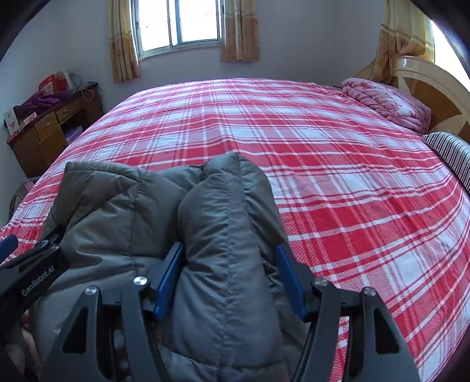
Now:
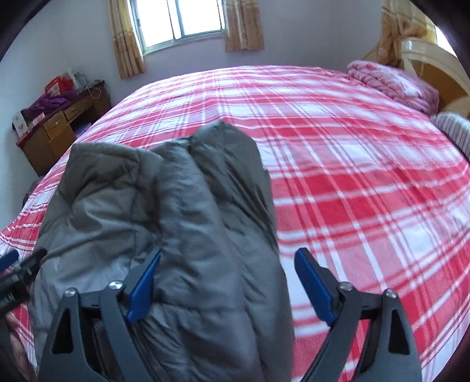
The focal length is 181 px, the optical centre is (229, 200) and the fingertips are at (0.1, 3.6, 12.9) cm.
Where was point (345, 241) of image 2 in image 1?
[346, 275]
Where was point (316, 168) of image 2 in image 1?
[320, 202]
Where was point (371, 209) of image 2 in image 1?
[369, 242]
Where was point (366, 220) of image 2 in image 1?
[364, 254]
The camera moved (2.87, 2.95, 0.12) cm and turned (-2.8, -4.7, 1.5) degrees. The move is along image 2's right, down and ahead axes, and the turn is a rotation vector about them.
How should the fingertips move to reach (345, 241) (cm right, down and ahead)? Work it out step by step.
Same point in image 1: (346, 275)
Lens distortion: too large to triangulate
Estimated depth ≈ 14.1 cm
Right of the camera ≈ 10.8 cm
Down from the camera ≈ 3.8 cm
Offset = (right, down, depth) - fingertips = (10.8, 3.8, 14.1) - (0.1, 3.6, 12.9) = (10.7, 0.2, 1.2) cm
Between the fingers? no
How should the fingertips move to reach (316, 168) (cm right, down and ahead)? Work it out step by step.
Same point in image 1: (320, 202)
Lens distortion: small
Without the rotation = (320, 202) rotated by (2.8, 4.7, -1.5) degrees = (339, 190)
Shift in x = 339 - 316 = 23 px
Pixels from centre = 339 - 229 = 110 px
Depth = (focal length · move right - pixels from centre · move ahead) / shift = (181 · 2.87 - 110 · 0.12) / 23 = (519.47 - 13.2) / 23 = 506.27 / 23 = 22.0 cm
Right of the camera ≈ 11.6 cm
Down from the camera ≈ -4.3 cm
Offset = (right, down, depth) - fingertips = (11.6, -4.3, 22.0) - (0.1, 3.6, 12.9) = (11.5, -7.9, 9.1) cm
Between the fingers? no
